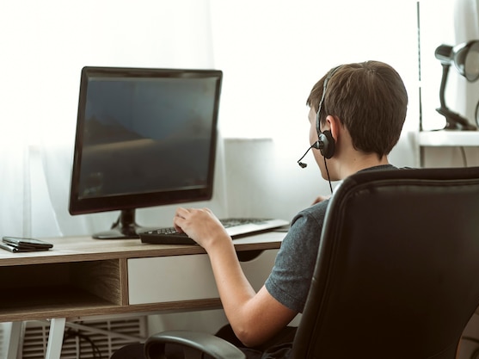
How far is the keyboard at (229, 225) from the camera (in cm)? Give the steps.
Opposite edges: (141, 241), (283, 220)
Physical size ≈ 37.3 cm
Apparent size = √((283 - 141)² + (241 - 220)²) = 144 px
Focal length ≈ 1370 px
Depth = focal length · physical size / apparent size = 1370 · 37.3 / 144 = 354.9 cm
